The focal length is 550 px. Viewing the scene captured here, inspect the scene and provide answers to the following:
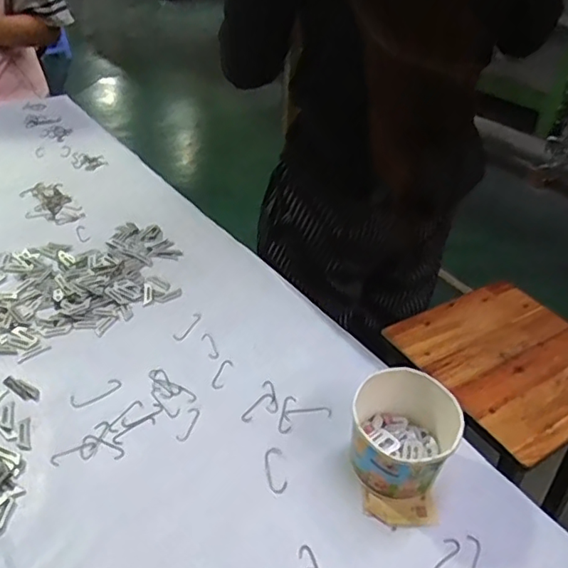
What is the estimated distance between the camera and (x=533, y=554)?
44.6 centimetres

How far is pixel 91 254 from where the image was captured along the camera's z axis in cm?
72.3

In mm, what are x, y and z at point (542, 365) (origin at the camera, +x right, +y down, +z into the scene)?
(399, 126, 850)

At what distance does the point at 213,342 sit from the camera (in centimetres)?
61.3

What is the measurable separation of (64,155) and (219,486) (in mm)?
694

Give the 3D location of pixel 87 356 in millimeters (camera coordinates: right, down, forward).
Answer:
(-211, 78, 592)

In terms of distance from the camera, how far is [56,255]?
0.721 metres

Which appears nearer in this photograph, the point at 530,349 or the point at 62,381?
the point at 62,381

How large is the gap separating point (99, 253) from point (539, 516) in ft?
1.896

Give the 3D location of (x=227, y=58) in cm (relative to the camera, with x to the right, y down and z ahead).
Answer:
(-8.1, -32.2, 78.9)

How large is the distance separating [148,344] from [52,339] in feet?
0.342

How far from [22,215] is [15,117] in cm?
37.5

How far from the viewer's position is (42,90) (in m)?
1.288

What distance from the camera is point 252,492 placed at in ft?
1.551

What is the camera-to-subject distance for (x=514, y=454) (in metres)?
0.733

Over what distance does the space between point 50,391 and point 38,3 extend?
0.955 meters

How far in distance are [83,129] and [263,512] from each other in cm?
84.0

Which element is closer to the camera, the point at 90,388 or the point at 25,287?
the point at 90,388

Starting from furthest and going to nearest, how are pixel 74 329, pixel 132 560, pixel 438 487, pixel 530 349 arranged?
pixel 530 349
pixel 74 329
pixel 438 487
pixel 132 560

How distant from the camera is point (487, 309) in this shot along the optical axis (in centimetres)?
95.0

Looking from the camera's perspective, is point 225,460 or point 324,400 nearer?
point 225,460

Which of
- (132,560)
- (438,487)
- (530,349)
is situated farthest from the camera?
(530,349)

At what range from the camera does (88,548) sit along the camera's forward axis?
0.431m
